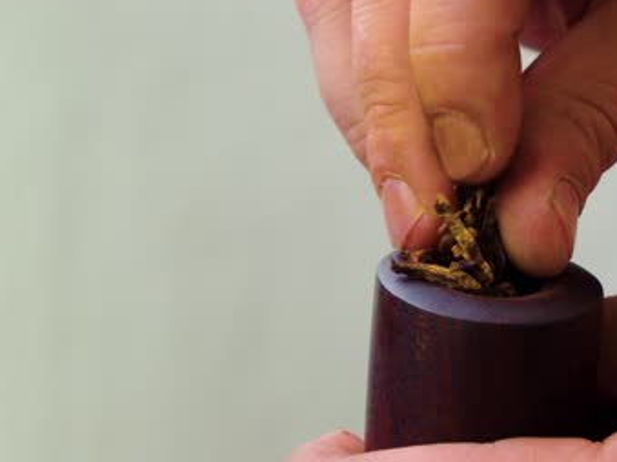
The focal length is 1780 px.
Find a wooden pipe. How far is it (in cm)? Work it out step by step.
Position in the image: (481, 362)
Edge pixels: (370, 373), (597, 350)
Apparent size = √((597 - 370)² + (373 - 350)²) = 228 px
Physical size ≈ 4.0 cm
Distance = focal length × physical size / apparent size = 1780 × 4.0 / 228 = 31.2 cm
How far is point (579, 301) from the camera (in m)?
0.312
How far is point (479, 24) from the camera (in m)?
0.323
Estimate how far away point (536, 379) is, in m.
0.309
